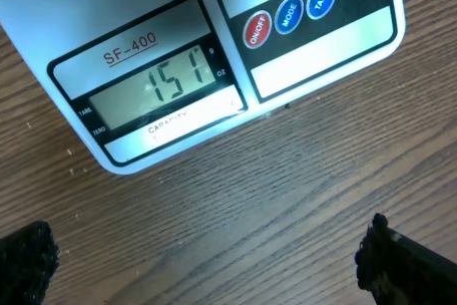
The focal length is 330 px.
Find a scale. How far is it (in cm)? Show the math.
Pixel: (167, 55)
Endpoints: (44, 87), (403, 15)
Size in pixels = √((403 − 44)² + (87 − 15)²) = 366 px
Physical size ≈ 15.5 cm
Depth = focal length × physical size / size in pixels = 330 × 15.5 / 366 = 14.0 cm
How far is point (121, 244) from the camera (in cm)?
18.5
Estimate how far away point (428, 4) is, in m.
0.156
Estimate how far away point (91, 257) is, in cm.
18.6
